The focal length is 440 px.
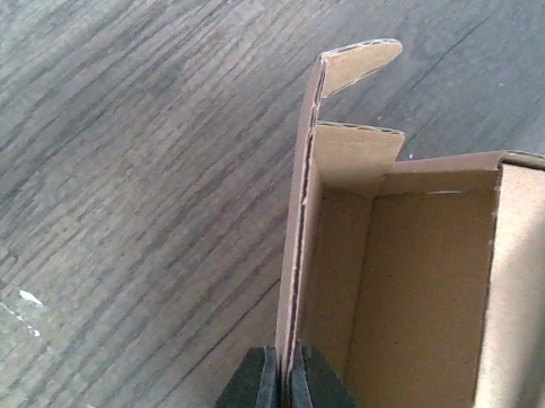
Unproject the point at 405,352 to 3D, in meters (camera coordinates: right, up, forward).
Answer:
(0.050, -0.056, 0.163)

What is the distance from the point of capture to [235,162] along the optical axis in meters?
0.23

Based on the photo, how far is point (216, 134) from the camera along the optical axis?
0.760 ft

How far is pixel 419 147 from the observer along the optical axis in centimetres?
25.0

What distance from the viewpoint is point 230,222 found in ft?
0.76

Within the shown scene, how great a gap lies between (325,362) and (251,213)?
15.5 centimetres

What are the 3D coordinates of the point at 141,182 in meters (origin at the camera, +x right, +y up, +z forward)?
(-0.066, 0.011, 0.225)

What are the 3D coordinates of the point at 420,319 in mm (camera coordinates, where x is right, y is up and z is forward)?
(53, -42, 157)

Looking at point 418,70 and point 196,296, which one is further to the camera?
point 418,70

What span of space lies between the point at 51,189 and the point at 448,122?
0.712 ft

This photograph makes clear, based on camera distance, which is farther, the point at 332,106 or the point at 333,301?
the point at 332,106

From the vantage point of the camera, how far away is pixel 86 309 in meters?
0.22

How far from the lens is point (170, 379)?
22.5 cm

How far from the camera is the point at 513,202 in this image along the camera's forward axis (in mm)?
114

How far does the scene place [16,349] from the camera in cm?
21.4

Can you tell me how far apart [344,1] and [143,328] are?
0.21 metres

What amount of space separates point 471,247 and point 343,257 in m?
0.08

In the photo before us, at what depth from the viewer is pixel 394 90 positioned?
248mm

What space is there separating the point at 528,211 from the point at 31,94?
0.22m

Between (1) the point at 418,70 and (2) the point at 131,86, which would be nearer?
(2) the point at 131,86

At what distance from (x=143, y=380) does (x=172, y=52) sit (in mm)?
168
